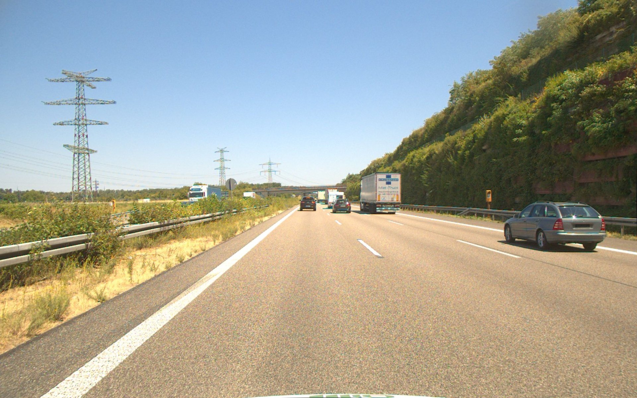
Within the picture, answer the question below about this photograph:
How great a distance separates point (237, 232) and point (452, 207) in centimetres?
3225

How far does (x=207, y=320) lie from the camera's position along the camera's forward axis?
677 cm

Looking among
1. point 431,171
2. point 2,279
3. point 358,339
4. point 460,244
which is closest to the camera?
point 358,339

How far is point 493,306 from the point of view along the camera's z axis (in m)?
7.67

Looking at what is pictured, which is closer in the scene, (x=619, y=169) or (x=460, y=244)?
(x=460, y=244)

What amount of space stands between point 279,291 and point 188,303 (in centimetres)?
161

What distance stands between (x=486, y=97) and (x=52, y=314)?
67644 millimetres

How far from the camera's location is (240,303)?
308 inches

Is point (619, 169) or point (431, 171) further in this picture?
point (431, 171)

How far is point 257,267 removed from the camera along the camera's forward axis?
467 inches

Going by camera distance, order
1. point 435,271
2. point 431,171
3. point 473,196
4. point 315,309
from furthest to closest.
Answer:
point 431,171 > point 473,196 > point 435,271 > point 315,309

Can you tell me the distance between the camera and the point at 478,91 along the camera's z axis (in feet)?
239

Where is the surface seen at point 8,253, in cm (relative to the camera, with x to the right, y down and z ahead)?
(-480, 84, 817)

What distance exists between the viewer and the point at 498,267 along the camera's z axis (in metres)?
12.0

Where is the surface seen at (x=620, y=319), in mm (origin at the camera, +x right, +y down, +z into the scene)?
(3813, 1519, 6877)

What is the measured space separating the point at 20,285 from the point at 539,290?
8621 mm

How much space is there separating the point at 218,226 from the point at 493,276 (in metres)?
15.9

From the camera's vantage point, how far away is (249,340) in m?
5.80

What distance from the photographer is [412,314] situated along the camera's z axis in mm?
7164

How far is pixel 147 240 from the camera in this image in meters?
15.7

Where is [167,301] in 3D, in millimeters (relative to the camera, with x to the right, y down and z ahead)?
(-2349, 1513, 8064)

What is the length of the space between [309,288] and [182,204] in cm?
1280

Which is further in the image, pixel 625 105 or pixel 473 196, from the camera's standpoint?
pixel 473 196
